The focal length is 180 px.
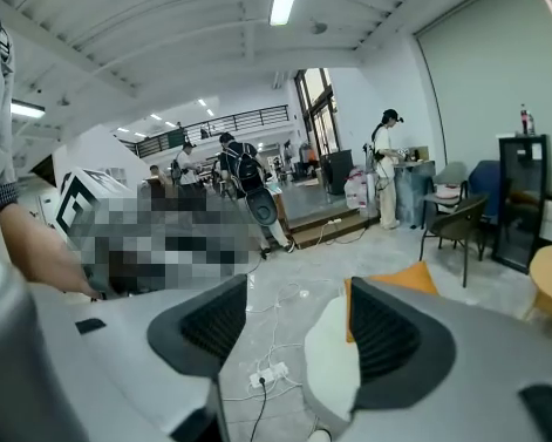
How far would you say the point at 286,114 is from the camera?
13.852 feet

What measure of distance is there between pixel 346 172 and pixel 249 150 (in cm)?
203.8

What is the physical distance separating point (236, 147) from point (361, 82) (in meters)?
2.48

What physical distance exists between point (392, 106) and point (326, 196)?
2.05 meters

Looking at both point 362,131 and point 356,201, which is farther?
point 362,131

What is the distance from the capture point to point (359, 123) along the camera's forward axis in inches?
111.60

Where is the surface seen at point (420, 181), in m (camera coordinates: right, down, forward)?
(1.653, -0.416, 1.617)

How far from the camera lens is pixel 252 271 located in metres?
2.07

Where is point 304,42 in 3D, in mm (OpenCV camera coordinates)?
(317, -2444, 1707)

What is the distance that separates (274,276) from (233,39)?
109.65 inches

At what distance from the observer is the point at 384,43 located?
1.42 metres

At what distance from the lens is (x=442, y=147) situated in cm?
152.7

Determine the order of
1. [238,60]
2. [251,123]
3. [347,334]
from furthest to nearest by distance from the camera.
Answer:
[251,123], [238,60], [347,334]

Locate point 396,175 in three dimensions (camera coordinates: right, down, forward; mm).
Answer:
(1446, -519, 1790)

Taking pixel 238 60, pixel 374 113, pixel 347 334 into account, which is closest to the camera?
pixel 347 334

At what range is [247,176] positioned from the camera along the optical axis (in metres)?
1.93

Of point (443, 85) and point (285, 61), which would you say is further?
point (285, 61)

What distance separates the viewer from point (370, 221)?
225.2 centimetres

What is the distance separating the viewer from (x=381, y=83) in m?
1.88

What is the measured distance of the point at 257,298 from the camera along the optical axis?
5.282 ft

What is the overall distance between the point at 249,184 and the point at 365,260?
1468mm

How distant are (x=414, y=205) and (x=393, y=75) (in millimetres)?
1826
